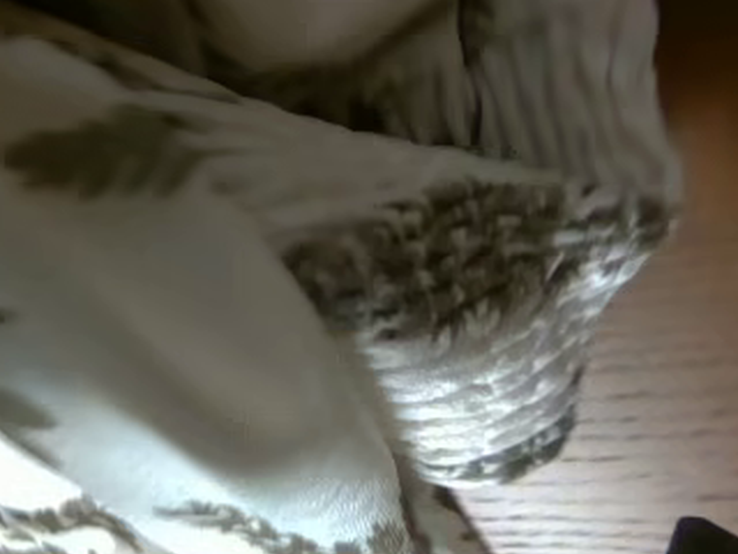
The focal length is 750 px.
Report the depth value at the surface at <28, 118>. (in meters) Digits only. 0.098
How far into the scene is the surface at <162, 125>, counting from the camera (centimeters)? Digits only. 10.2
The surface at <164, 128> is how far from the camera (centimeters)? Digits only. 10.2
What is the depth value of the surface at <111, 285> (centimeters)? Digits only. 9.9
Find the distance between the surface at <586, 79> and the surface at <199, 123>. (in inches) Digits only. 2.4
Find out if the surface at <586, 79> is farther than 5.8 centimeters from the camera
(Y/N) Y
